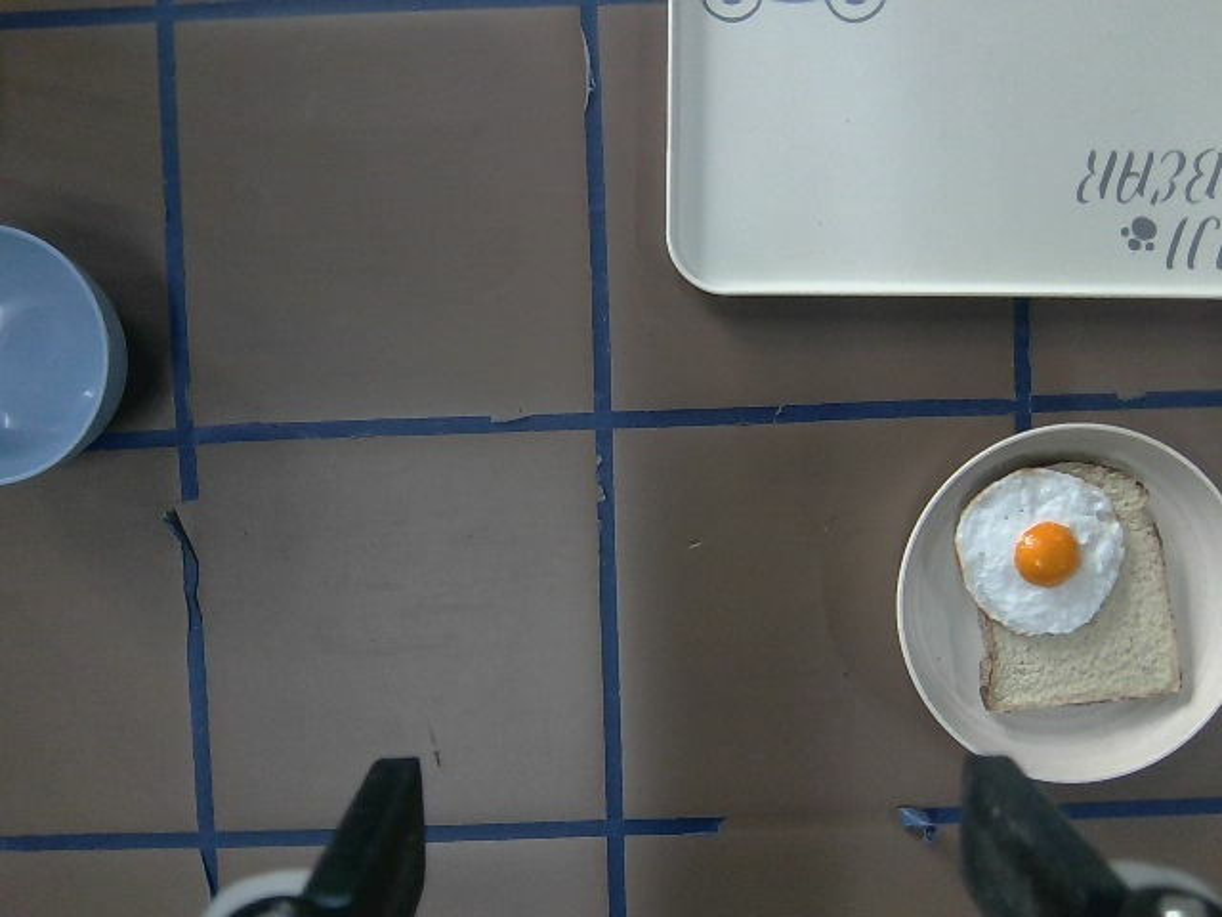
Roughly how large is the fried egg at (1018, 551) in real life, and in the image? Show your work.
Physical size ≈ 9.1 cm
Edges: (957, 551), (1123, 551)
Size in pixels = 1123 − 957 = 166 px
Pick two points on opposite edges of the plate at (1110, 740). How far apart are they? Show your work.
Physical size ≈ 20.1 cm
Edges: (1059, 425), (1059, 782)
Size in pixels = 782 − 425 = 357 px
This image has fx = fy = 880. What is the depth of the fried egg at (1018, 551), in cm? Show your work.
Depth = focal length × physical size ÷ size in pixels = 880 × 9.1 ÷ 166 = 48.2 cm
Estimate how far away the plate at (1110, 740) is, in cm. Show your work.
Depth = focal length × physical size ÷ size in pixels = 880 × 20.1 ÷ 357 = 49.5 cm
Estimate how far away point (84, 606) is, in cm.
51.6
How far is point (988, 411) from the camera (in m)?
0.51
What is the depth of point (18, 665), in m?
0.52
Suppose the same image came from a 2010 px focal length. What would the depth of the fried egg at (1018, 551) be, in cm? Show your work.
Depth = focal length × physical size ÷ size in pixels = 2010 × 9.1 ÷ 166 = 110.2 cm
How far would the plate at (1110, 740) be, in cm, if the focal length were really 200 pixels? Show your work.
Depth = focal length × physical size ÷ size in pixels = 200 × 20.1 ÷ 357 = 11.3 cm
